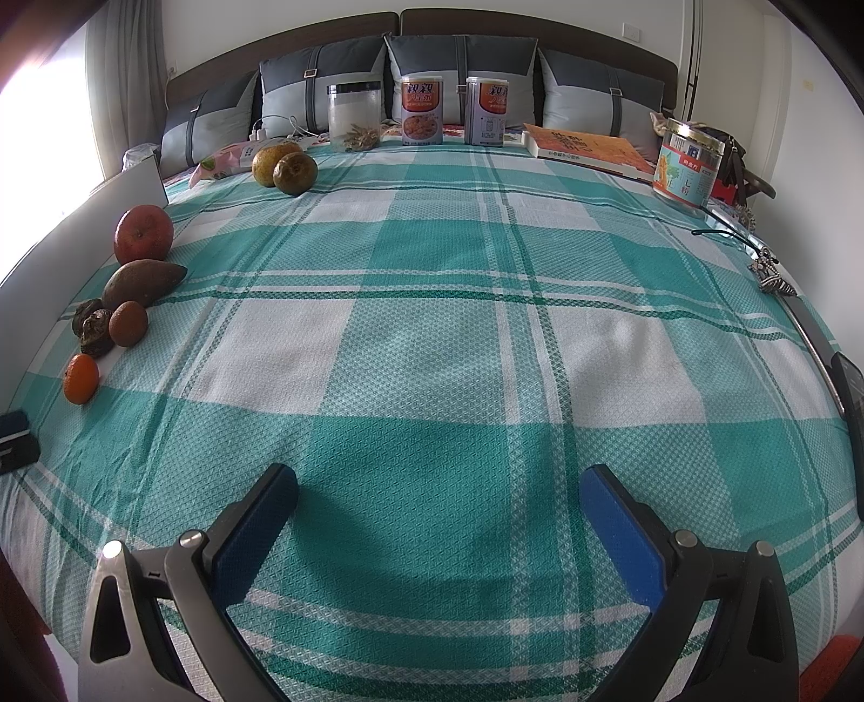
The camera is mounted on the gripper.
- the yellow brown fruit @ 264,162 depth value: 299 mm
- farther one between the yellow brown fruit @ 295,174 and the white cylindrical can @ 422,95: the white cylindrical can
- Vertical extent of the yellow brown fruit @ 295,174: 40 mm
